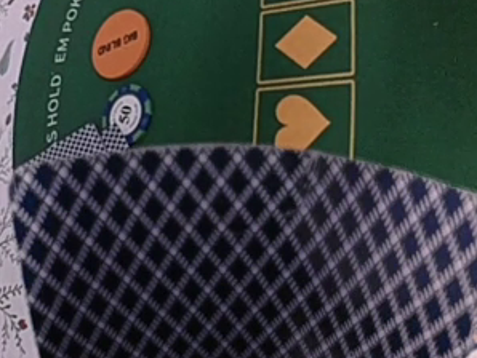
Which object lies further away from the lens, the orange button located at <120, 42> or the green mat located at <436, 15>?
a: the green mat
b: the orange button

b

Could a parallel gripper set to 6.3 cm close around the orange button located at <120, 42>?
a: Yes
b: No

a

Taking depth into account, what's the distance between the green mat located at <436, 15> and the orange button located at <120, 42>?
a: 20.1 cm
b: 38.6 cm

a

